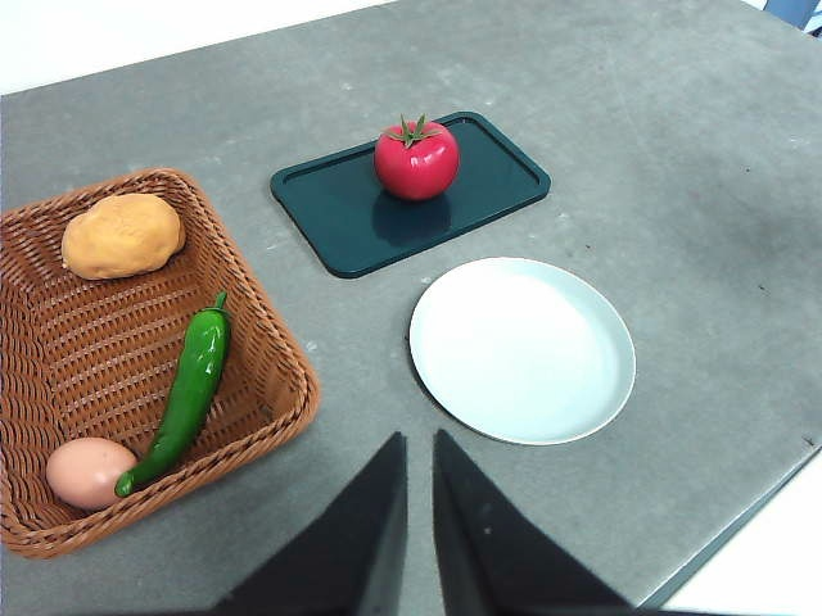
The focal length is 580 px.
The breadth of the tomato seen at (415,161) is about 3 in.
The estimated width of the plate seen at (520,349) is 7 in.
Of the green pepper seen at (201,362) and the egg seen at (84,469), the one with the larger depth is the green pepper.
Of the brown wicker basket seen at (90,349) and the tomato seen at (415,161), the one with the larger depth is the tomato.
